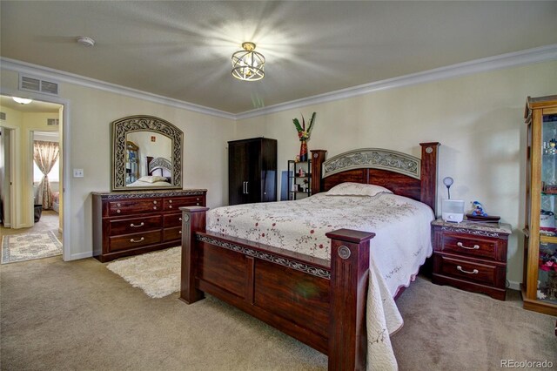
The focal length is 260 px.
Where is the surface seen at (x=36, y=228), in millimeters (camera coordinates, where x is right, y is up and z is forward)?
(-5471, -972, 5969)

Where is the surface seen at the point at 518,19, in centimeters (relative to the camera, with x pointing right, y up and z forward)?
(216, 150, 238)

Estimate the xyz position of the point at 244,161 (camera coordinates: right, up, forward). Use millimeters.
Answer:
(-691, 493, 5449)

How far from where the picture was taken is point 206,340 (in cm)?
203

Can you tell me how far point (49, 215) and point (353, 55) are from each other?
9213mm

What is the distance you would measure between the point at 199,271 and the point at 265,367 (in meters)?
1.17

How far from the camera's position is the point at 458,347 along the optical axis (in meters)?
1.97

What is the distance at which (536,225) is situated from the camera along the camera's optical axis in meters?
2.52

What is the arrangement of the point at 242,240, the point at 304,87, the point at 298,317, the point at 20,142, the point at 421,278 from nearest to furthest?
the point at 298,317 → the point at 242,240 → the point at 421,278 → the point at 304,87 → the point at 20,142

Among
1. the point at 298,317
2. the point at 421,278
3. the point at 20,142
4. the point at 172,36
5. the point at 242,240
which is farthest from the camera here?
the point at 20,142

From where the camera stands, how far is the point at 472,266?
2.87 m

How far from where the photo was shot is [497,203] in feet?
10.3

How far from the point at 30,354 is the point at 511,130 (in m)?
4.96

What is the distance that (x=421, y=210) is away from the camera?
3.04 metres

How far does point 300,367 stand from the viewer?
1.74 metres

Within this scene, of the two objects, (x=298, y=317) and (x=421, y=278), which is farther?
(x=421, y=278)

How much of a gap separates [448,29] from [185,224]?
320cm

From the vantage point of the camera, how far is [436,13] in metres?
2.32

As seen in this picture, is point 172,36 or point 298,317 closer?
point 298,317

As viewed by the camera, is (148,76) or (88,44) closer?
(88,44)

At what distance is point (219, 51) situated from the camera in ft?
10.1

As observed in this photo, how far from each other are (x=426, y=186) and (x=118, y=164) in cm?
472

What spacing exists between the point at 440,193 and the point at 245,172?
343 centimetres
